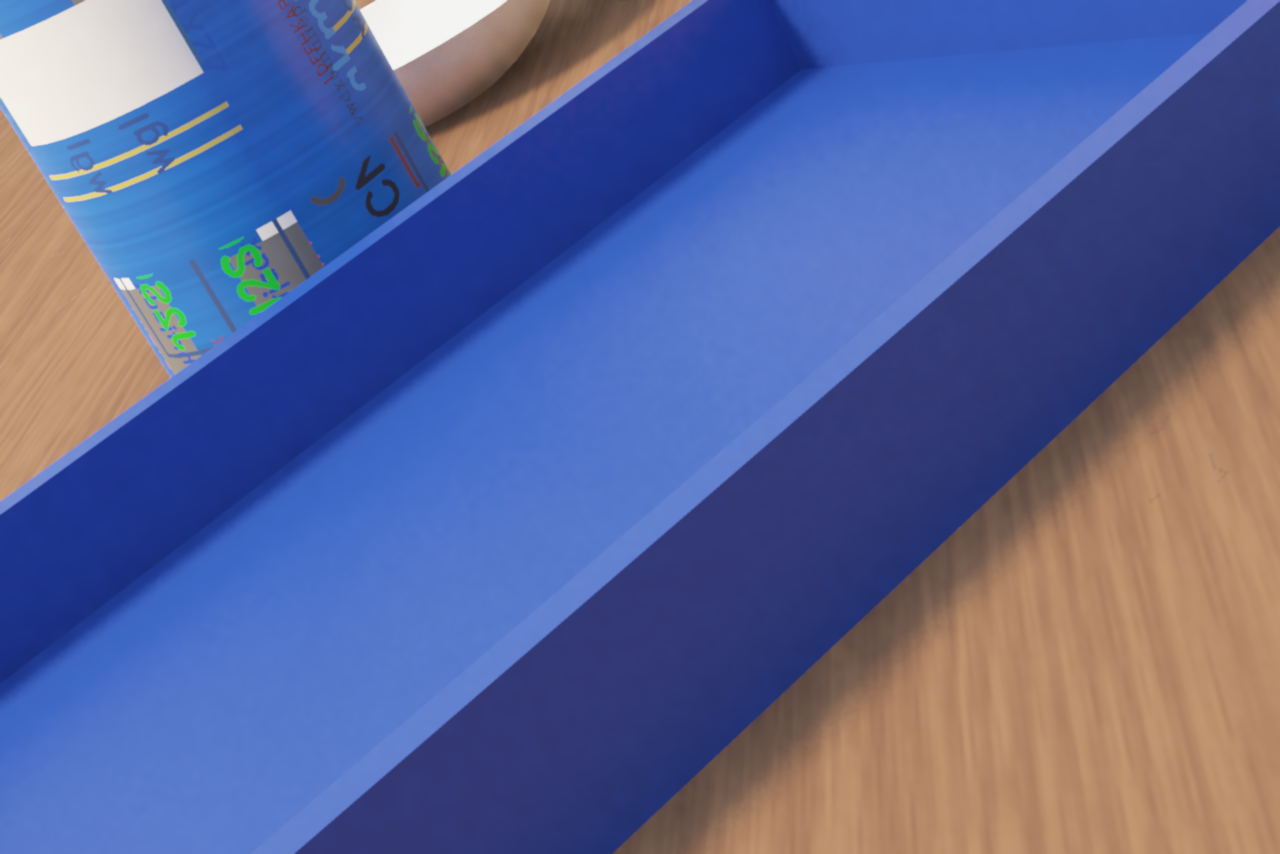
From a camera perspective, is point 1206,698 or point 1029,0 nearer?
point 1206,698

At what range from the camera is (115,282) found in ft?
1.653

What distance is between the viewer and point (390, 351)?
0.457 metres

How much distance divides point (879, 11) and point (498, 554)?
17.5cm

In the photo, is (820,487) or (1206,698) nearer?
(1206,698)

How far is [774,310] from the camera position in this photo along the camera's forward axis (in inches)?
15.62

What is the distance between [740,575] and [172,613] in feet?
0.504

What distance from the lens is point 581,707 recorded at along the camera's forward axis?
275 millimetres

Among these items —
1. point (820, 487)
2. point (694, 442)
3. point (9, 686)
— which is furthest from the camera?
point (9, 686)

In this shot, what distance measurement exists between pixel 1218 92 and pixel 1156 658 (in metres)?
0.106

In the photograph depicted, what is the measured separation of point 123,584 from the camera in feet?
1.405

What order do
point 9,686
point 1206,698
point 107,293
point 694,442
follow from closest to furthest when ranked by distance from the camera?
1. point 1206,698
2. point 694,442
3. point 9,686
4. point 107,293

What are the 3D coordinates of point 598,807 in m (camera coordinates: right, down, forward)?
(-0.005, 0.047, 0.278)

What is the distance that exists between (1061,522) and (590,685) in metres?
0.068

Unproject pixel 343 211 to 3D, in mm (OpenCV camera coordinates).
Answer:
(-63, -46, 486)

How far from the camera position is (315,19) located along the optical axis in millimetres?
482

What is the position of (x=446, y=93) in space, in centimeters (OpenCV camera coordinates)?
(-5.3, -9.1, 62.2)

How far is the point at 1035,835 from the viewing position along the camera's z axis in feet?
0.801

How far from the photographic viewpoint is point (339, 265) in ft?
1.479

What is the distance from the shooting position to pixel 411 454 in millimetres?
419

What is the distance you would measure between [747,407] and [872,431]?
0.070 m

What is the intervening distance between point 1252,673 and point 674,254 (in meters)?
0.213

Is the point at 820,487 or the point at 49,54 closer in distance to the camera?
the point at 820,487
